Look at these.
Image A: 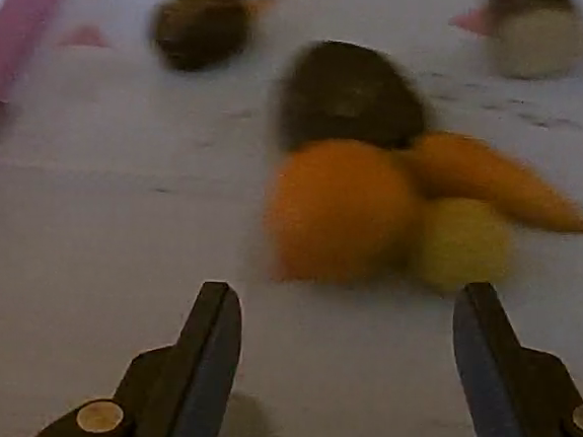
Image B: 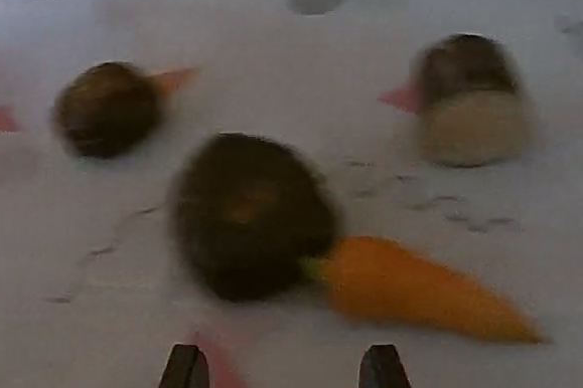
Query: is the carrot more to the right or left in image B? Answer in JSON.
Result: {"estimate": "right"}
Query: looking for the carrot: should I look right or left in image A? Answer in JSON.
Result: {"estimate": "right"}
